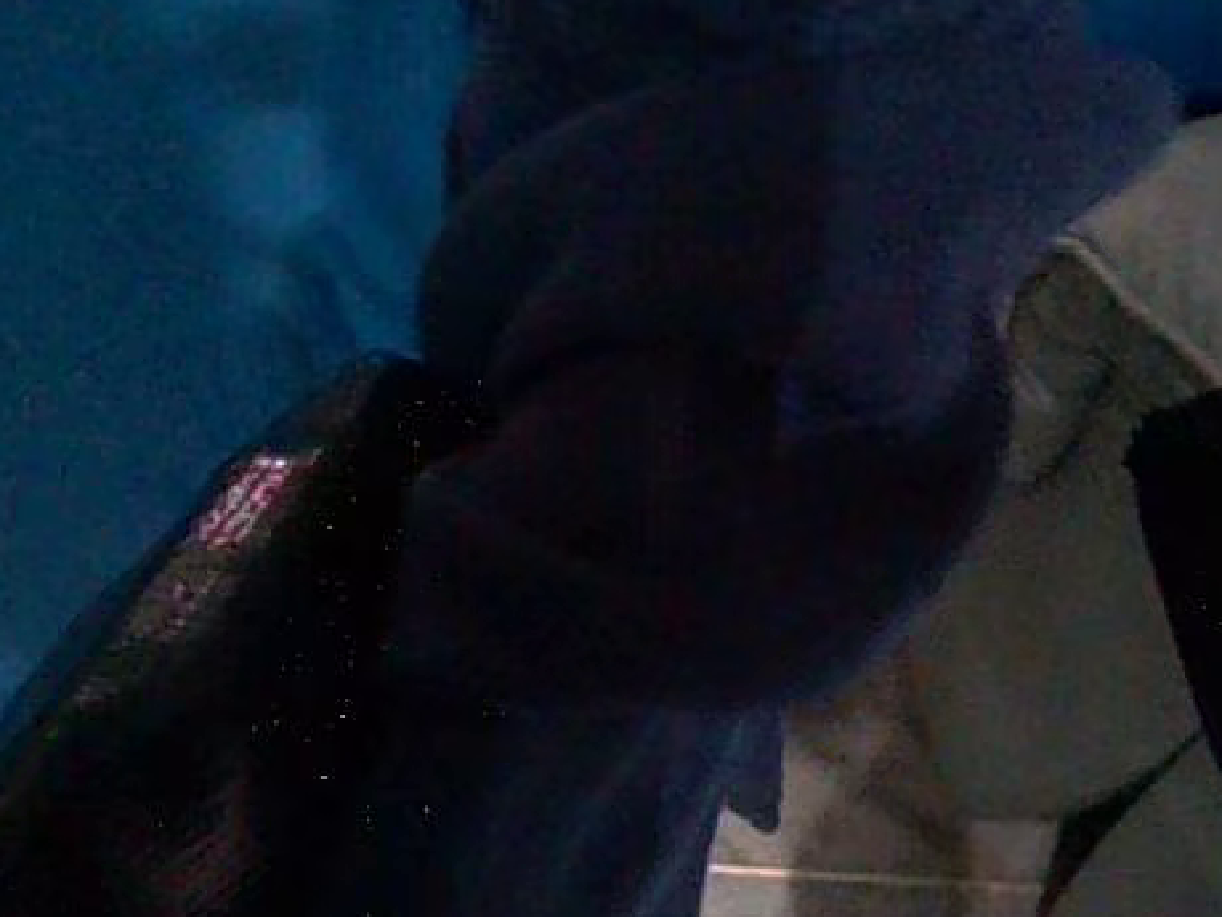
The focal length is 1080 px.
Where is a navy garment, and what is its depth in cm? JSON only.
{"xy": [792, 107], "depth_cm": 7.7}
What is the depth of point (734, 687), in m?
0.08
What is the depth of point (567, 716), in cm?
7.8
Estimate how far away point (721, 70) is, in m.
0.08
